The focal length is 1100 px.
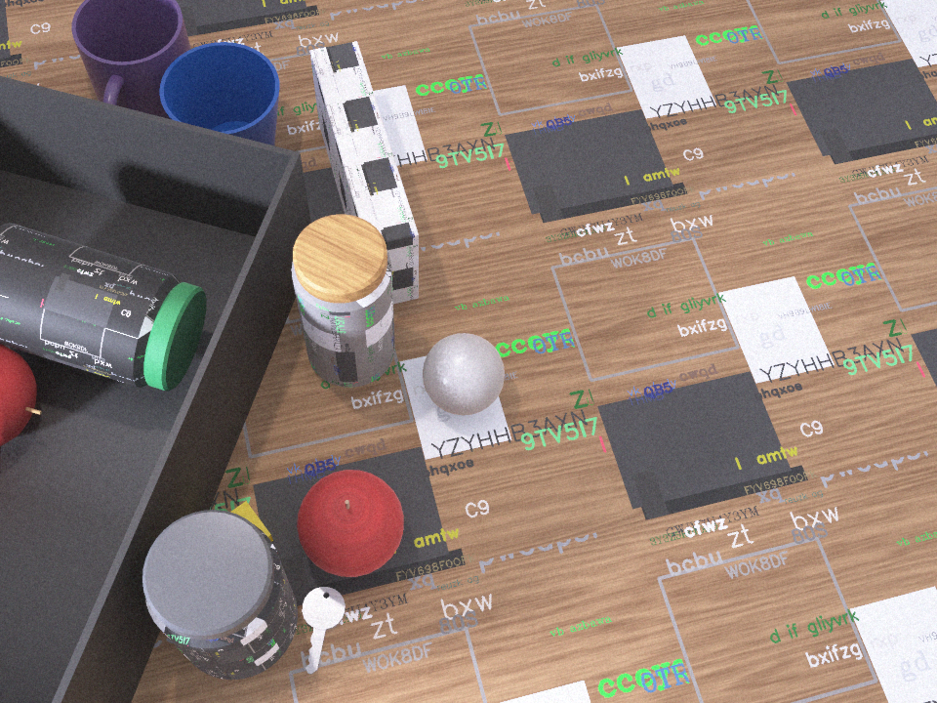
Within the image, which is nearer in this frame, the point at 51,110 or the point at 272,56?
the point at 51,110

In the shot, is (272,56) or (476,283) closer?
(476,283)

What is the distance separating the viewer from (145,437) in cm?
75.5

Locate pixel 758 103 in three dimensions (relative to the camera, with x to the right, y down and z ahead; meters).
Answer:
(0.242, -0.207, 0.914)

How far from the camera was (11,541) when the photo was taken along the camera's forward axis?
0.72 m

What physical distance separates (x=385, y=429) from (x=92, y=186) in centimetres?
29.6

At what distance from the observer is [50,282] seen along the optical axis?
69.7 centimetres

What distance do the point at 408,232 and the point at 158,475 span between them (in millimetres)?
233

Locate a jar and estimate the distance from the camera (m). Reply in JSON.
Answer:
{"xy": [345, 299], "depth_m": 0.668}

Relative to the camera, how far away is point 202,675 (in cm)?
68.9

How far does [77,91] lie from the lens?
2.921 feet

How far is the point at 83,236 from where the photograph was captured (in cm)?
82.5

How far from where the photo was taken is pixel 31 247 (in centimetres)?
70.7

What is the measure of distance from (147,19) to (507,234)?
32.9cm

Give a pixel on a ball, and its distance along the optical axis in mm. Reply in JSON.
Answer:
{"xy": [463, 374], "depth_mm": 730}

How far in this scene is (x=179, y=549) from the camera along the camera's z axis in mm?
603

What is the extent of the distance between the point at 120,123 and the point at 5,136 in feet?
0.38

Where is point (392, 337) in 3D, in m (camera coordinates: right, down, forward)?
(-0.052, -0.010, 0.761)
